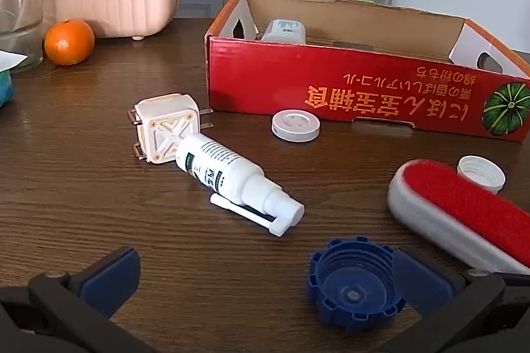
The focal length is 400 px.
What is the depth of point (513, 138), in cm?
34.9
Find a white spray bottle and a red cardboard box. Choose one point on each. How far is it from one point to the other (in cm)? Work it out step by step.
White spray bottle: pixel (238, 181), depth ≈ 24.2 cm
Red cardboard box: pixel (376, 96), depth ≈ 33.5 cm
Offset in the image plane ≈ 13.1 cm
Depth offset = 33.5 - 24.2 = 9.3 cm
Total distance = √(offset in the image plane² + depth offset²) = √(13.1² + 9.3²) = 16.1 cm
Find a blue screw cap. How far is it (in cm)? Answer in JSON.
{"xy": [354, 292], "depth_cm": 19.3}
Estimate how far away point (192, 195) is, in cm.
26.2
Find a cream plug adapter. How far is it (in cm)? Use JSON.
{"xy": [166, 128], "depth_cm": 27.6}
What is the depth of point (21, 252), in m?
0.204
